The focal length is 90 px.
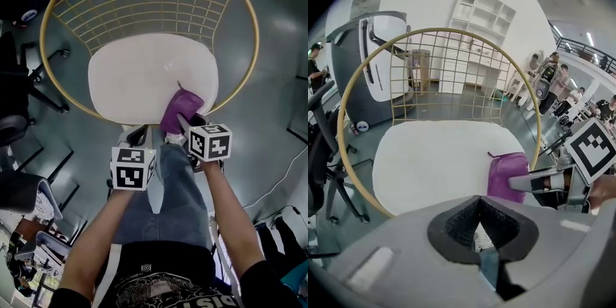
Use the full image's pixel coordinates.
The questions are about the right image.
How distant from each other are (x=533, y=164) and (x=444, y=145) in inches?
10.27

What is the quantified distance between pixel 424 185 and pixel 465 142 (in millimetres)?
157

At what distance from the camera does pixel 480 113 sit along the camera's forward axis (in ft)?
4.000

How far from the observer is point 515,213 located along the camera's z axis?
2.20 inches

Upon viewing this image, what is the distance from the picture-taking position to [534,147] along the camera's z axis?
3.371 ft

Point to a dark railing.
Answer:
[596,54]

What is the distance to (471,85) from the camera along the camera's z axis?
69.13 inches

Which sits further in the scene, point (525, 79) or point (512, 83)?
point (512, 83)

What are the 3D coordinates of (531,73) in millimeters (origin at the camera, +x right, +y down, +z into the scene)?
(1469, -1823, 1226)

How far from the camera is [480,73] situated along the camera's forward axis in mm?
1534

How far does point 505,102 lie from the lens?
5.499ft

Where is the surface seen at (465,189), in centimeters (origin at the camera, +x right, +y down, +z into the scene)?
(0.7, 7.6, 19.0)

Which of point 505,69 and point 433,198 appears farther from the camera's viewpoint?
point 505,69

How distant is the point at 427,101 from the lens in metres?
1.150

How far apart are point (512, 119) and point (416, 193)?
5.329ft

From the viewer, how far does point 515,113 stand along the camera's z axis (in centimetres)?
148.4

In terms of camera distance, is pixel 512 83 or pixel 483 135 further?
pixel 512 83

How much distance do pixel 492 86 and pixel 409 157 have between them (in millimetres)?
1893
